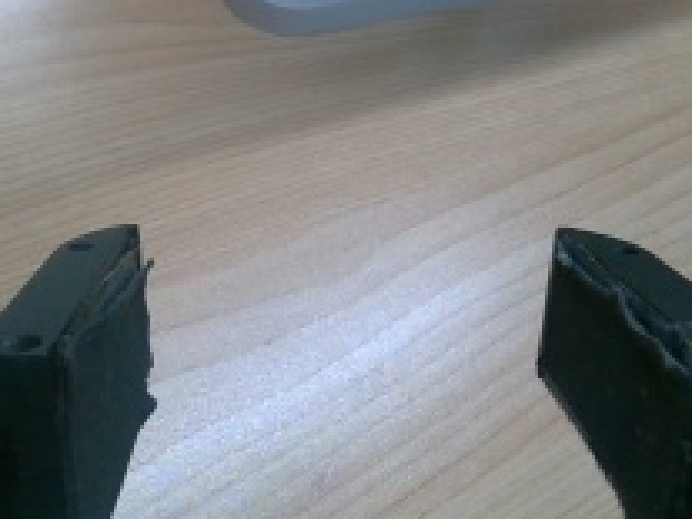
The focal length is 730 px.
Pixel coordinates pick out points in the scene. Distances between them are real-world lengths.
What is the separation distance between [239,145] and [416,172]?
0.058m

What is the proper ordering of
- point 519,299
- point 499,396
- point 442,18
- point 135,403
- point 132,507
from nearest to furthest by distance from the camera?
point 135,403 < point 132,507 < point 499,396 < point 519,299 < point 442,18

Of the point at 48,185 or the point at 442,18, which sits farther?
the point at 442,18

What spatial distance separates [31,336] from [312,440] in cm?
11.4

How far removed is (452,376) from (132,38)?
0.486 ft

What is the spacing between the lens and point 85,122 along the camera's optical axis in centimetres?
21.3

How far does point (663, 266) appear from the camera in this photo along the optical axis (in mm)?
96

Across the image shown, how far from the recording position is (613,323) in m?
0.091

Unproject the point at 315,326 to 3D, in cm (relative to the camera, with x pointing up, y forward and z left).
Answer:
(-1.8, 19.8, 0.9)

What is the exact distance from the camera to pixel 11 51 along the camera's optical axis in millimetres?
219

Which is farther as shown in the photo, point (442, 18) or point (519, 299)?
point (442, 18)

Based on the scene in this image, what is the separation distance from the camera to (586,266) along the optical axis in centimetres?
9.9

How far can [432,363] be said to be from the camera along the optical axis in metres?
0.203

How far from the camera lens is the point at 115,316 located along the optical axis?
0.291ft

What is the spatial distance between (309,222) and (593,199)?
10.6 cm

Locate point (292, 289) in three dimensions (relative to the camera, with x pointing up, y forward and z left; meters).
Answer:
(-0.009, 0.202, 0.015)

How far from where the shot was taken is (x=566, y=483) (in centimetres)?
19.5

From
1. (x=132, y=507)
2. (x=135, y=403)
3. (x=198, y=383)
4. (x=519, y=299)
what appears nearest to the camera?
(x=135, y=403)

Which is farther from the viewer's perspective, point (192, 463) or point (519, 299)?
point (519, 299)

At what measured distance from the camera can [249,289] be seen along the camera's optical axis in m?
0.198

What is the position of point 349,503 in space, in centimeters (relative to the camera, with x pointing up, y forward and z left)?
(-5.9, 17.4, -0.1)

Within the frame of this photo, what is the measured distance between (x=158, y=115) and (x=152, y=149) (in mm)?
14

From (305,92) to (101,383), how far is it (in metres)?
0.177
